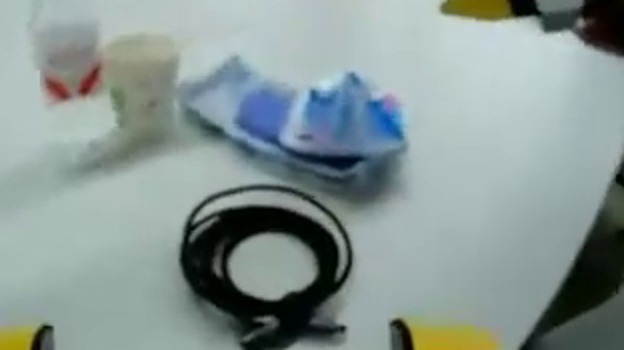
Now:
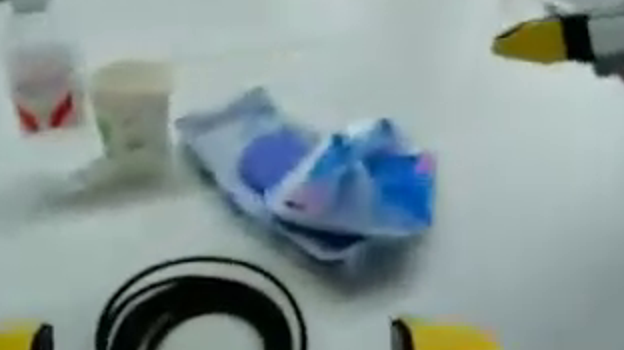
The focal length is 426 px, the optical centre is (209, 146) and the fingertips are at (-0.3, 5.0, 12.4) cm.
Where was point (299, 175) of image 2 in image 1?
[295, 117]
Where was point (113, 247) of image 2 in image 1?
[147, 196]
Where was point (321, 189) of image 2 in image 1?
[323, 122]
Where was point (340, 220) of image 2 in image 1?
[345, 144]
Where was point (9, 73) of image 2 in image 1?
[38, 47]
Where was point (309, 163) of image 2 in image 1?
[298, 109]
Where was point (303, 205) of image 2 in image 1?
[312, 136]
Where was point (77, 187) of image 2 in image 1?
[94, 155]
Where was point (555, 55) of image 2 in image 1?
[501, 12]
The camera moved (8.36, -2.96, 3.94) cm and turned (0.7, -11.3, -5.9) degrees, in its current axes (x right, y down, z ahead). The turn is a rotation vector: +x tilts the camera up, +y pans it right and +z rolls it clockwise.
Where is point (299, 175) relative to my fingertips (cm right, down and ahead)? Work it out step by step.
Same point in image 1: (295, 117)
Lens distortion: small
With the camera's turn undone = (295, 117) rotated by (-0.7, 11.3, 5.9) degrees = (390, 135)
Disparity in x = 390 - 299 = 91 px
Pixels from centre = 390 - 209 = 181 px
Depth = (focal length × move right - pixels from centre × move ahead) / disparity = (426 × 8.36 - 181 × 3.94) / 91 = (3561.36 - 713.14) / 91 = 2848.22 / 91 = 31.3 cm
Right of the camera = (x - centre x) × depth / focal length = (299 - 209) × 31.3 / 426 = 6.6 cm
Down from the camera = (y - centre y) × depth / focal length = (175 - 146) × 31.3 / 426 = 2.1 cm
From the fingertips = (right, down, depth) - fingertips = (6.6, 2.1, 31.3) - (-0.3, 5.0, 12.4) = (6.9, -2.9, 18.9) cm
Between the fingers? no
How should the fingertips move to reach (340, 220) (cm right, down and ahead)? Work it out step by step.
Same point in image 1: (345, 144)
Lens distortion: small
With the camera's turn undone = (345, 144) rotated by (-0.7, 11.3, 5.9) degrees = (444, 169)
Disparity in x = 444 - 340 = 104 px
Pixels from centre = 444 - 209 = 235 px
Depth = (focal length × move right - pixels from centre × move ahead) / disparity = (426 × 8.36 - 235 × 3.94) / 104 = (3561.36 - 925.9) / 104 = 2635.46 / 104 = 25.3 cm
Right of the camera ≈ 8.1 cm
Down from the camera ≈ 4.6 cm
From the fingertips = (right, down, depth) - fingertips = (8.1, 4.6, 25.3) - (-0.3, 5.0, 12.4) = (8.4, -0.4, 12.9) cm
Between the fingers? no
